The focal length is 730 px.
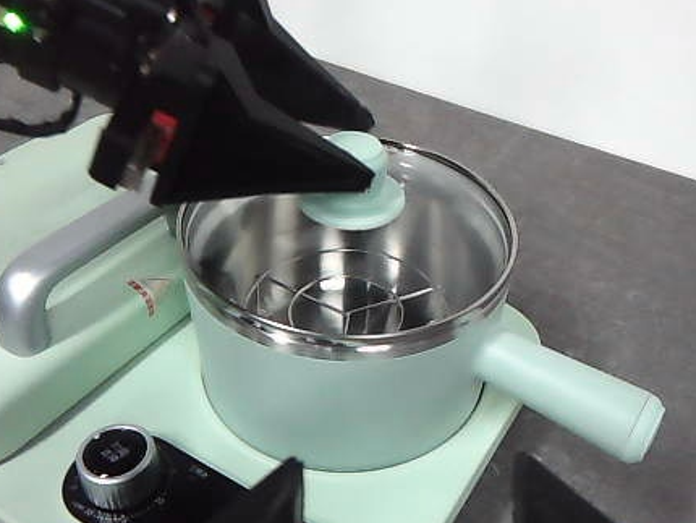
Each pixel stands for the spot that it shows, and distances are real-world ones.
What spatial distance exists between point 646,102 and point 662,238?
0.478 ft

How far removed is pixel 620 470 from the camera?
0.413 meters

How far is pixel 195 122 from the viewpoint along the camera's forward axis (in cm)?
26.8

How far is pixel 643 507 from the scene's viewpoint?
39.4 centimetres

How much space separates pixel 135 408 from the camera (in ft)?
1.225

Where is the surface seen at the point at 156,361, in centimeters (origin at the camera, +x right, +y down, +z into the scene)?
(-10.2, 5.4, 39.8)

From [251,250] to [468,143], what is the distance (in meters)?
0.375

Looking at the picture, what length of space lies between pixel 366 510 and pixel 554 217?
0.363 m

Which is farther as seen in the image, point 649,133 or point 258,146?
point 649,133

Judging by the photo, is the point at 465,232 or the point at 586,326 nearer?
the point at 465,232

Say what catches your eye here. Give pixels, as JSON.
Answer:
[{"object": "glass lid", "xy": [408, 203]}]

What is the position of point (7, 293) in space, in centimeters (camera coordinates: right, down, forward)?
(-15.3, 1.5, 34.3)

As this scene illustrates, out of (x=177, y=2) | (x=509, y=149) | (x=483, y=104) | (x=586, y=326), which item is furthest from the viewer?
(x=483, y=104)

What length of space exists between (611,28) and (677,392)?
35.0 cm

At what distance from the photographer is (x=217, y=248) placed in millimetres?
368

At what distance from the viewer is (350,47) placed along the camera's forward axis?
0.813 meters

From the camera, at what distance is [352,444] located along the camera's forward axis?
0.330 metres

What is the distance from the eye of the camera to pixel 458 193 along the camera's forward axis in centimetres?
38.1
